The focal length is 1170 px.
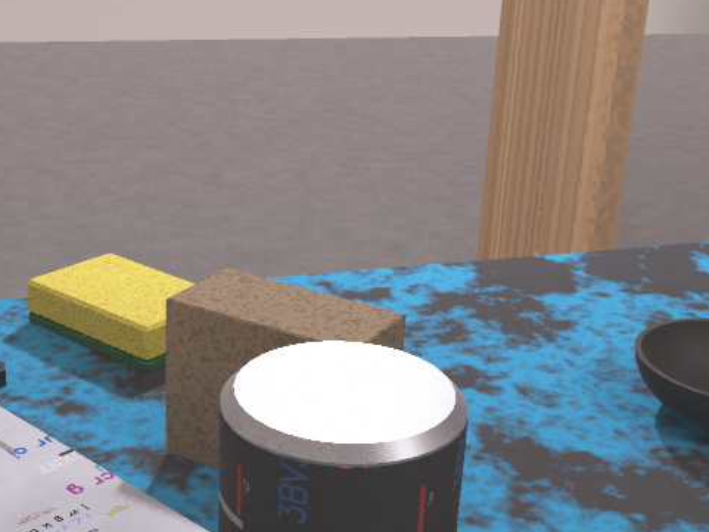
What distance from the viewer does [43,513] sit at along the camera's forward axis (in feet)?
1.40

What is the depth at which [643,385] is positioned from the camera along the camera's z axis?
0.61 meters

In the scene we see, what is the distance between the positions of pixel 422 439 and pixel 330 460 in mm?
27

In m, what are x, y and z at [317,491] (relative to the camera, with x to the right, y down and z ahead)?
(-0.010, 0.061, 0.319)

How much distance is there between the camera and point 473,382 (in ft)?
1.98

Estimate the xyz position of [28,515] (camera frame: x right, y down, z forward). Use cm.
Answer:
(-11.9, 9.1, 42.6)

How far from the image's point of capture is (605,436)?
55.7 centimetres

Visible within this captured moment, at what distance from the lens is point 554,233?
218.9cm

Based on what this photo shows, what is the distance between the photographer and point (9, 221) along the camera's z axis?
2690 mm

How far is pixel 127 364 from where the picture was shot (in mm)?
600

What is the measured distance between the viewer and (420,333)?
65.7 cm

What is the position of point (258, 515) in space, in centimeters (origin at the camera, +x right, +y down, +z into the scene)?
(-2.7, 7.0, 33.0)

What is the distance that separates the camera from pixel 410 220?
112.34 inches
